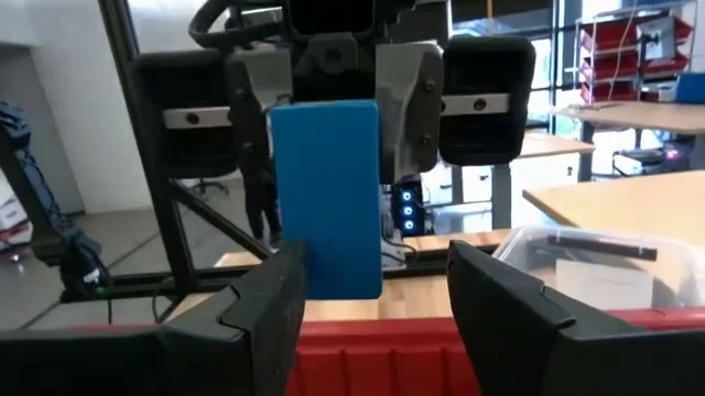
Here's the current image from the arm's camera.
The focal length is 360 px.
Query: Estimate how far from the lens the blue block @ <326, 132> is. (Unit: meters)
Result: It's 0.101m away.
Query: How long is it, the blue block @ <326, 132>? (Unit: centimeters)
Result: 6.0cm end to end.
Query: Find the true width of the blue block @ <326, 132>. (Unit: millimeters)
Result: About 29mm, judging by the image.
